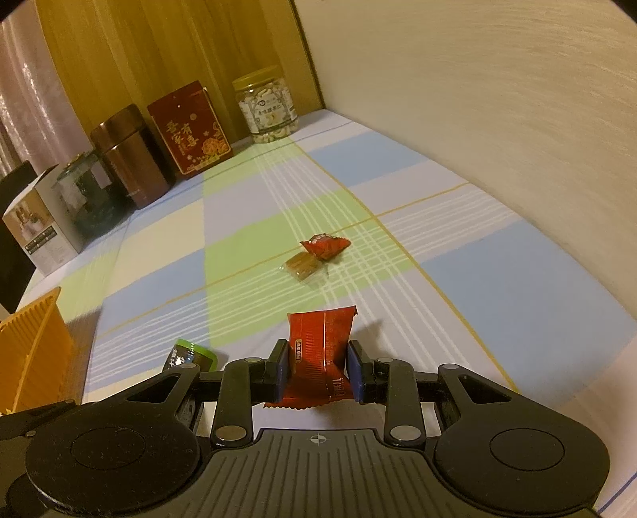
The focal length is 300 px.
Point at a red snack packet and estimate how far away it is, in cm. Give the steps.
Pixel: (319, 335)
Endpoints: (309, 407), (313, 311)
Span in the image = √((313 - 309)² + (407 - 311)²) = 96 px
Actual span ≈ 4.6 cm
Depth = focal length · actual span / span in the image = 300 · 4.6 / 96 = 14.4 cm
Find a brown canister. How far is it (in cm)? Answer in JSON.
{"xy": [124, 141], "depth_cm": 41.4}
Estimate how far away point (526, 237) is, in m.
0.20
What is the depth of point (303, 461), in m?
0.05
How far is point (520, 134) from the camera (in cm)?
18.3
